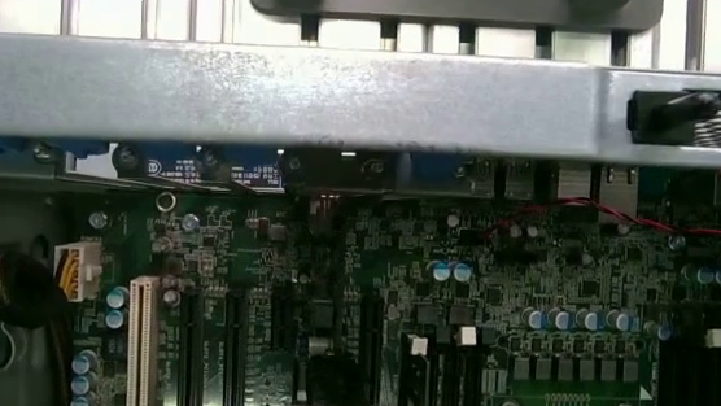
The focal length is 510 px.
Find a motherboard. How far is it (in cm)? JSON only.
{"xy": [512, 315], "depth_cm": 23.7}
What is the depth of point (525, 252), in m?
0.233
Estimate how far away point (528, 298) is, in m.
0.237
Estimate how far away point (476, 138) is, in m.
0.085
